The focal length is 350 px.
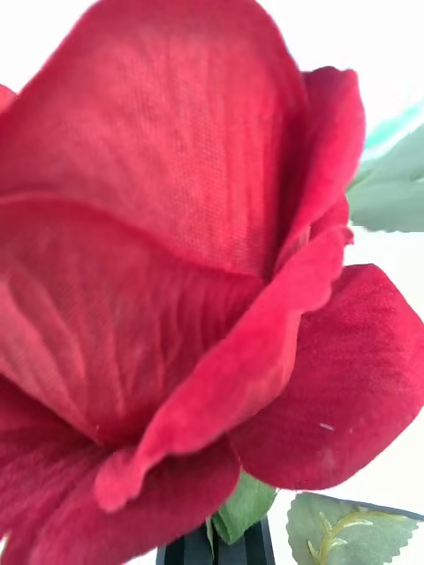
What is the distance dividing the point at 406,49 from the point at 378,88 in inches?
0.80

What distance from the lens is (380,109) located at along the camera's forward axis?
17.0 centimetres

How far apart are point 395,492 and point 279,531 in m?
0.064

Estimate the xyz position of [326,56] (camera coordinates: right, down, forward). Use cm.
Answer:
(6.1, -11.7, 17.8)

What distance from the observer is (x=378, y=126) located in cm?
17.1

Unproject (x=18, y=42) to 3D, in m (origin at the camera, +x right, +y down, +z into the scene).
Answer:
(-0.135, -0.172, 0.245)

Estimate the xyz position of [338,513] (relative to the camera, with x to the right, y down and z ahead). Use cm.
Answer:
(6.7, 11.8, 17.6)

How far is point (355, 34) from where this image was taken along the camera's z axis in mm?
173

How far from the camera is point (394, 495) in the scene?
6.59 inches

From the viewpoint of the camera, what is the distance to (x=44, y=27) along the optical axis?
237 mm

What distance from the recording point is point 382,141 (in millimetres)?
170

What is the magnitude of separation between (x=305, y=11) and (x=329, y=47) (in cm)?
2.4

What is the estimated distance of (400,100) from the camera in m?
0.167

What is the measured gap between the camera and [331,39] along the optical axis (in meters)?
0.177

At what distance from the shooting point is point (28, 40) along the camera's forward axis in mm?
242
